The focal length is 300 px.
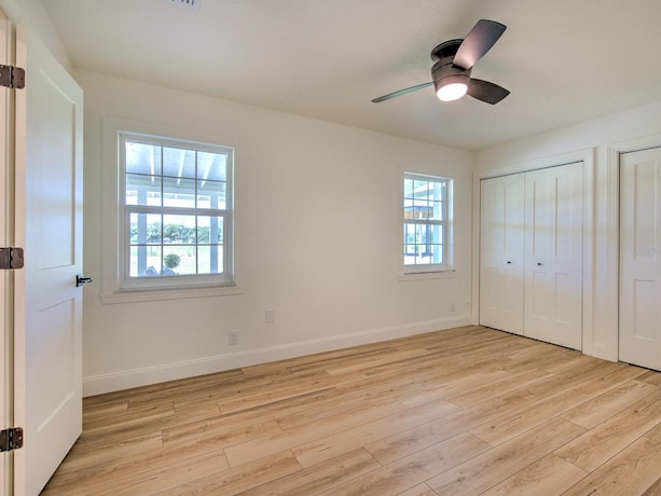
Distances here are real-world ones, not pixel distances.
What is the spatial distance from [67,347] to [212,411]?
0.99 meters

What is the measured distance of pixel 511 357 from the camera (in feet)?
10.5

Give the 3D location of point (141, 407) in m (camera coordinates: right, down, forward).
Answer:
(-1.37, 1.16, 2.19)

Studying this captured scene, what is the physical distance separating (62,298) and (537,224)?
15.0 ft

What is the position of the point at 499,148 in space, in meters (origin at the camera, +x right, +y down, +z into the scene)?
(2.28, -1.34, 4.14)

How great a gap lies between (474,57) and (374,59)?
28.5 inches

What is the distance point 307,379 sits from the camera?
8.78ft

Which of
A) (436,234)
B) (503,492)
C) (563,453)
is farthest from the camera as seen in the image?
(436,234)

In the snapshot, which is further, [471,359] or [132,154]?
[471,359]

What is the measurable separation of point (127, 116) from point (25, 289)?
1741 mm

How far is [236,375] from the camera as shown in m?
2.72

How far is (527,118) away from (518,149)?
76 cm

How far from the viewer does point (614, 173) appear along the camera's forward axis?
312cm

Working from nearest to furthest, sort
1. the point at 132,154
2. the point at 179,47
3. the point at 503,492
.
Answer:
the point at 503,492 < the point at 179,47 < the point at 132,154

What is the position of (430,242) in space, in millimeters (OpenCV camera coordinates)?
(1405, -80, 4288)

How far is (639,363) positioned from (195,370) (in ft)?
13.8

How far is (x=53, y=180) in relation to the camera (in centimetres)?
154

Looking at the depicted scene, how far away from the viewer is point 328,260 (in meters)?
3.37

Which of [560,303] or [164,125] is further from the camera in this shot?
[560,303]

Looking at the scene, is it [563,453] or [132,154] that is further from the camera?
[132,154]

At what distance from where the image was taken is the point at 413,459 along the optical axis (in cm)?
168

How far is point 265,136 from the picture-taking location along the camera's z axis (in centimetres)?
302

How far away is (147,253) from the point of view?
262 cm
